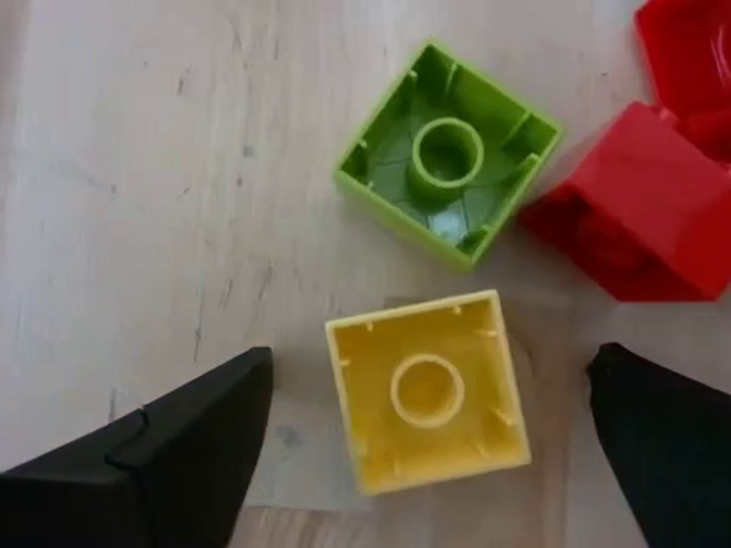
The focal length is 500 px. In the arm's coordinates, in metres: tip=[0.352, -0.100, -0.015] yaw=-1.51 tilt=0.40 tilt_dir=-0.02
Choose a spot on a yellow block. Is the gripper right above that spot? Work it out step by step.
Yellow block: pixel (427, 388)
Going straight down, the gripper lands at: (428, 364)
Offset right in the image ~ -0.003 m
Offset up in the image ~ -0.002 m
Image right, in the arm's axes = (cos(yaw), sin(yaw)) = (cos(-1.51), sin(-1.51)) = (0.061, -0.998)
Image up, in the arm's axes = (-sin(yaw), cos(yaw)) = (0.998, 0.061)
Move = offset right * image right + offset up * image up = -0.003 * (0.061, -0.998) + (-0.002) * (0.998, 0.061) = (-0.002, 0.003) m
Goal = tip + move = (0.352, -0.100) + (-0.002, 0.003) = (0.350, -0.097) m
Length of the move = sqrt((-0.002)**2 + 0.003**2) = 0.004 m
Lined up (within 0.02 m)? 0.004 < 0.02, so yes
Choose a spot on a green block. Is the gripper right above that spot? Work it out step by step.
Green block: pixel (448, 154)
Going straight down, the gripper lands at: (428, 364)
Offset right in the image ~ 0.002 m
Offset up in the image ~ 0.043 m
Image right, in the arm's axes = (cos(yaw), sin(yaw)) = (cos(-1.51), sin(-1.51)) = (0.061, -0.998)
Image up, in the arm's axes = (-sin(yaw), cos(yaw)) = (0.998, 0.061)
Move = offset right * image right + offset up * image up = 0.002 * (0.061, -0.998) + 0.043 * (0.998, 0.061) = (0.043, 0.001) m
Goal = tip + move = (0.352, -0.100) + (0.043, 0.001) = (0.395, -0.099) m
Length of the move = sqrt(0.043**2 + 0.001**2) = 0.043 m
Lined up (within 0.02 m)? 0.043 >= 0.02, so no
